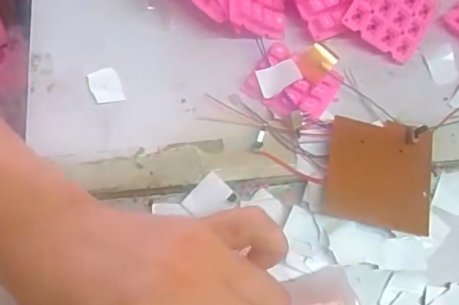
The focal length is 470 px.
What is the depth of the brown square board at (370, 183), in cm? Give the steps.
Endpoints: (390, 122), (390, 230)
Real size ≈ 7.2 cm
Size in pixels = 230 - 122 = 108 px
Depth = focal length × real size / size in pixels = 470 × 7.2 / 108 = 31.3 cm
